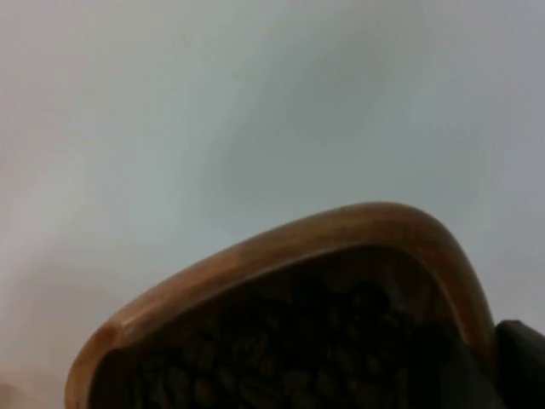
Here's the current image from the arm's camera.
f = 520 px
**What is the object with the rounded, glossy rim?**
It looks like a wooden bowl or tray holding dark, bean-like pieces.

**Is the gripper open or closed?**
It's not clear, as only a dark part at the lower right edge can be seen.

**Distance of the spot at x=403, y=320 from the lens?**
0.132 m

**is the camera less than 0.2 m away from the spot located at x=289, y=316
(yes/no)**
yes

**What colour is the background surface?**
It is a pale greyish white.

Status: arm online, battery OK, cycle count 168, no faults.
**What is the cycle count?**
168 cycles

